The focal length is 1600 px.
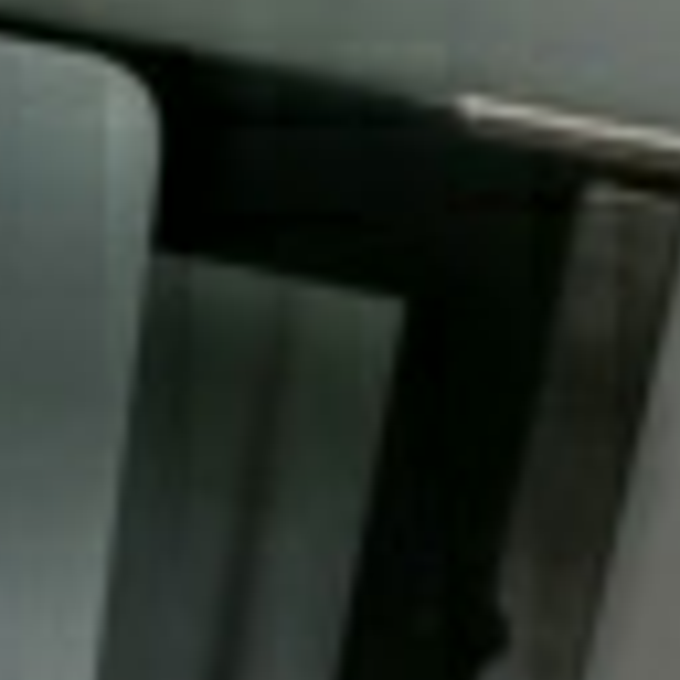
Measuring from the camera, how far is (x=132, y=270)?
7.22 inches

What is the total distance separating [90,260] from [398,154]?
0.123 ft

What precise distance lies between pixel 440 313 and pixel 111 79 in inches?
1.82

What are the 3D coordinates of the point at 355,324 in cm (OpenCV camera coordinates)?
(0.2, -0.2, 22.1)

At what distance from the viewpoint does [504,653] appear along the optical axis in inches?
7.71

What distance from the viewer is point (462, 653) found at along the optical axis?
19.7cm

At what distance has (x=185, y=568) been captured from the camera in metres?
0.242

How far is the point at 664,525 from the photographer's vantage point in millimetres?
245

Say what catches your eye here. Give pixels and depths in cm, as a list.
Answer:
- door [525,579]: 19.3 cm

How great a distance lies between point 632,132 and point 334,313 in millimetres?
56

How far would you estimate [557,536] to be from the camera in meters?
0.192

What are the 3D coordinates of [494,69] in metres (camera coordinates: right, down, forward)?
(0.022, -0.039, 0.232)

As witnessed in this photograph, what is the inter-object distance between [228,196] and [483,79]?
0.058m

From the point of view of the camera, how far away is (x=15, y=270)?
0.184 meters

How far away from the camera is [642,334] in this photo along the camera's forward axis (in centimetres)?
18.5
